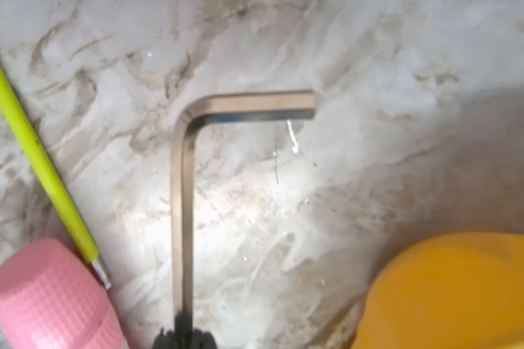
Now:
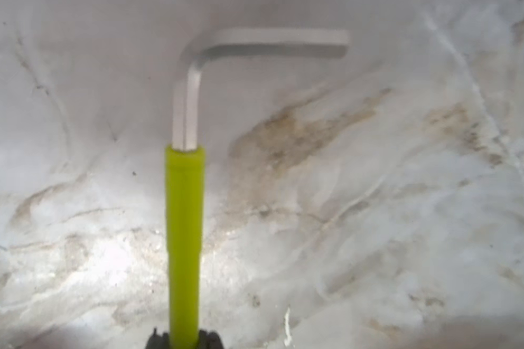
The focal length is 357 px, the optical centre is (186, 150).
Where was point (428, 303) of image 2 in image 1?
[439, 81]
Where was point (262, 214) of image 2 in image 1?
[240, 14]
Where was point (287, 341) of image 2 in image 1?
[295, 148]
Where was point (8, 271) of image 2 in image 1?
[39, 116]
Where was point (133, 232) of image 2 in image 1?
[129, 57]
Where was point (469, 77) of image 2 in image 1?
out of view
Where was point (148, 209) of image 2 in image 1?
[136, 32]
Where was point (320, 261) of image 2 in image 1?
[309, 53]
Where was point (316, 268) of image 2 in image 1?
[306, 62]
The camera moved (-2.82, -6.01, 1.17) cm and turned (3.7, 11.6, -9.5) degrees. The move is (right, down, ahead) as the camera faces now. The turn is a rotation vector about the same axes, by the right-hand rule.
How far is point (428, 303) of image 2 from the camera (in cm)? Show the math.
Match in image 1: (439, 81)
Lens distortion: small, but non-square pixels can throw off triangulation
Depth by eye ≈ 14.6 cm
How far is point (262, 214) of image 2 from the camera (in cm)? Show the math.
Match in image 1: (240, 14)
Lens distortion: small, but non-square pixels can throw off triangulation
Depth by eye ≈ 13.1 cm
